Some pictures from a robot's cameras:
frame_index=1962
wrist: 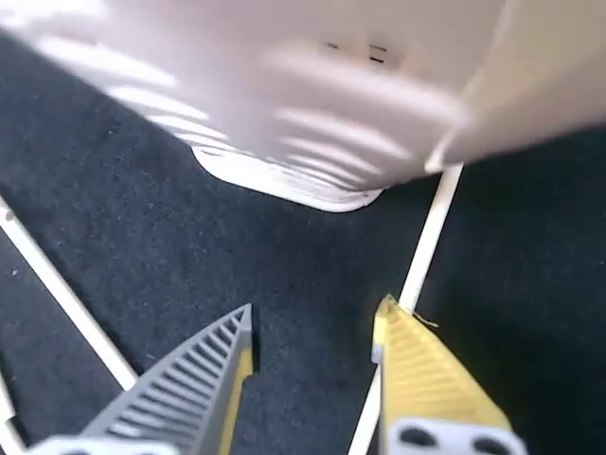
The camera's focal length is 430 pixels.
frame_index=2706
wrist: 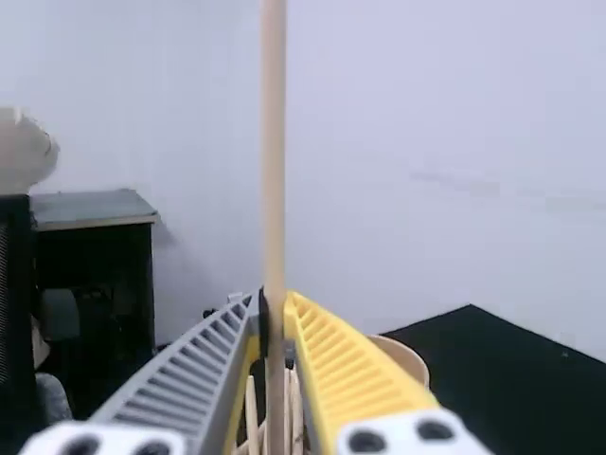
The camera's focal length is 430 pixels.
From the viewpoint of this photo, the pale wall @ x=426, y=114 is 74 cm away.
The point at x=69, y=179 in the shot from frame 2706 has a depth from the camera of 132 cm.
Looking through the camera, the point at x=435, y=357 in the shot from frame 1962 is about 10 cm away.
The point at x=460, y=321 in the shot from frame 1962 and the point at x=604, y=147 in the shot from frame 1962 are 7 cm apart.
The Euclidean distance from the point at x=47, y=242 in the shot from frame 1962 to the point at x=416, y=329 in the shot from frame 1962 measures 13 cm.
